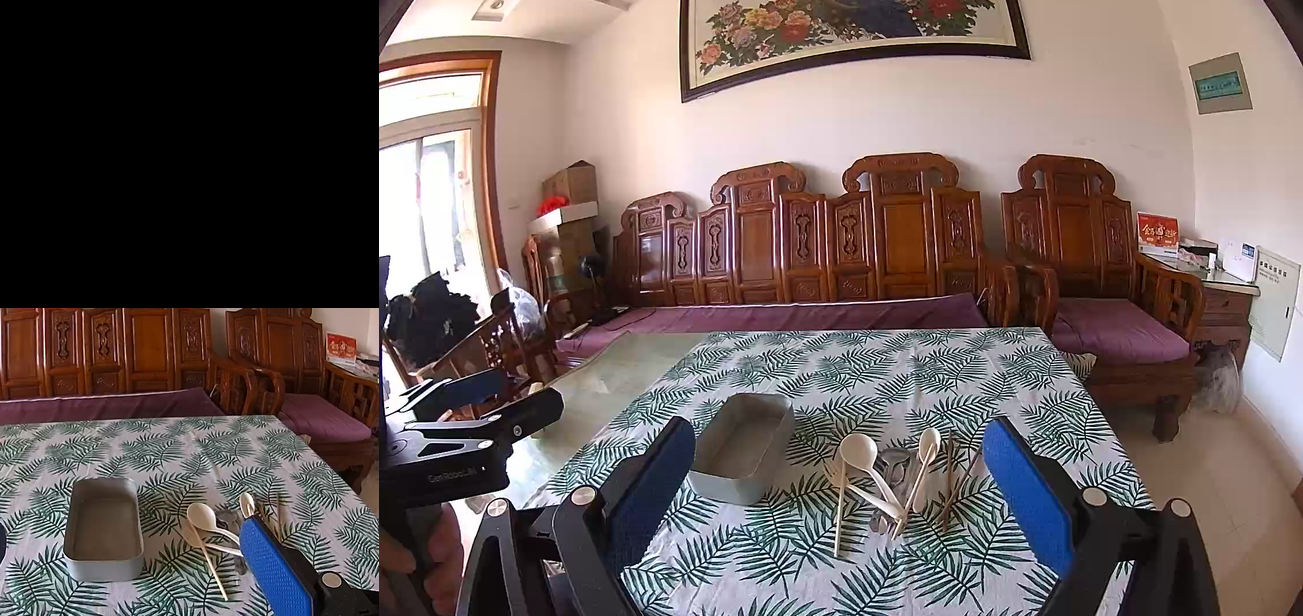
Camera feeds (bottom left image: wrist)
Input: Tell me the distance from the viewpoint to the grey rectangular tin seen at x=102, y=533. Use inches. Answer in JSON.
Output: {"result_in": 19.5}
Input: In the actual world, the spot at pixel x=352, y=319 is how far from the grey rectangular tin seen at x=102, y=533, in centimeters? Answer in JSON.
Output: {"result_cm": 214.0}
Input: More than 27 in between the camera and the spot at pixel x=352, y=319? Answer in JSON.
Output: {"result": true}
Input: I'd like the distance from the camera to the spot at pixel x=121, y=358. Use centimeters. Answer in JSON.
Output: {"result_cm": 142.9}
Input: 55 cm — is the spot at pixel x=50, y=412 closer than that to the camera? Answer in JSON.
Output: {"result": false}
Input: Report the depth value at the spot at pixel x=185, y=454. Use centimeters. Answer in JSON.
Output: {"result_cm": 76.6}
